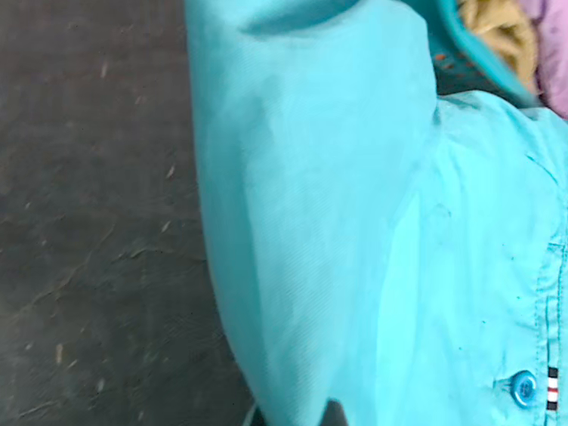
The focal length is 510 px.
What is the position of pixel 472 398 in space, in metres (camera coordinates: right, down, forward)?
(0.084, 0.076, 0.235)

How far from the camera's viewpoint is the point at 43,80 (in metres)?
0.21

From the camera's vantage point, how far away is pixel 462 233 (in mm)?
226

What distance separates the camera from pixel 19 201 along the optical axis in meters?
0.20

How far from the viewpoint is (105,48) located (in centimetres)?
22.9

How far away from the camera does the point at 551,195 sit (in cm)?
25.6

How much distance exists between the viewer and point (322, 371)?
90mm

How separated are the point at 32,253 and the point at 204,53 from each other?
0.14m

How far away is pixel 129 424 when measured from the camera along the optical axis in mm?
223

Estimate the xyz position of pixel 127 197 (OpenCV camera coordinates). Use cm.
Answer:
(-7.0, -0.8, 23.0)

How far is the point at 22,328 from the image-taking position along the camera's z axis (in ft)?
0.65

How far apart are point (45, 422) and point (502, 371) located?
0.20m

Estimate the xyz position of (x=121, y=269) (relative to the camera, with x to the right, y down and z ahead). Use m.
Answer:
(-0.070, 0.021, 0.225)

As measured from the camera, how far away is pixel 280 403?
0.09 meters
